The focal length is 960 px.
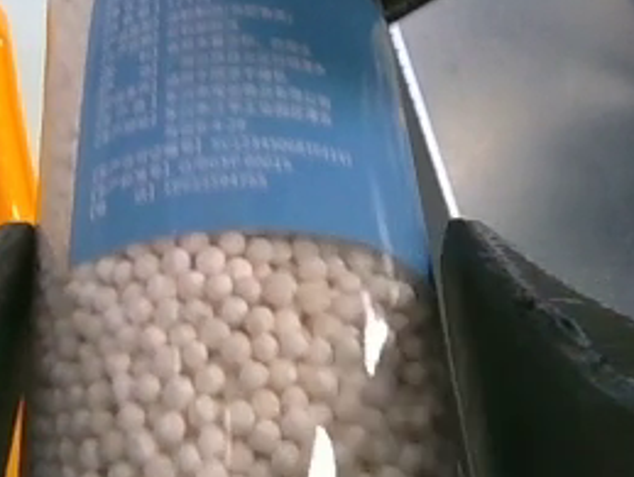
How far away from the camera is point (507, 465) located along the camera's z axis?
117 millimetres

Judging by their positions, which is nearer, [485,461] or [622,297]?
[485,461]

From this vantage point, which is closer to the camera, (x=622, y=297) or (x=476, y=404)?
(x=476, y=404)

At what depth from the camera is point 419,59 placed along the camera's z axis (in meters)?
0.605

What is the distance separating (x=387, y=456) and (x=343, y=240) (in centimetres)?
2.6

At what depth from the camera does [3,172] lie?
1.188ft

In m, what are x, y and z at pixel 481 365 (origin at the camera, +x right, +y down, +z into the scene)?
(0.021, 0.016, 0.128)

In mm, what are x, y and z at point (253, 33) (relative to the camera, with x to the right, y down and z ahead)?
(-9, -28, 129)

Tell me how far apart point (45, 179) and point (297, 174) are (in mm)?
39

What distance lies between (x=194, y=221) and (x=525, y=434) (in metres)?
0.044

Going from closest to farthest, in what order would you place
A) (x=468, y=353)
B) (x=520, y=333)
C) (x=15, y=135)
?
(x=520, y=333)
(x=468, y=353)
(x=15, y=135)

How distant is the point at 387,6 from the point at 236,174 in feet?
0.273

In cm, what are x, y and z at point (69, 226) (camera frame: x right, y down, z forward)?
(-3.2, -0.2, 12.4)

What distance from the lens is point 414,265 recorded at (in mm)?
126

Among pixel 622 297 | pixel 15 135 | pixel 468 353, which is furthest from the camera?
pixel 622 297

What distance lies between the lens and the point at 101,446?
10.6 cm

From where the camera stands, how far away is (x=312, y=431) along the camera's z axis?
105 mm

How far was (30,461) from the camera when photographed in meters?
0.116

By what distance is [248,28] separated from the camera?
12.9 cm

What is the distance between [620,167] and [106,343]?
0.643 m

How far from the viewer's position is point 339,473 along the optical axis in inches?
4.12

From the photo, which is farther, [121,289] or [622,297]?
[622,297]

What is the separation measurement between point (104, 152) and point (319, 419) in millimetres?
45
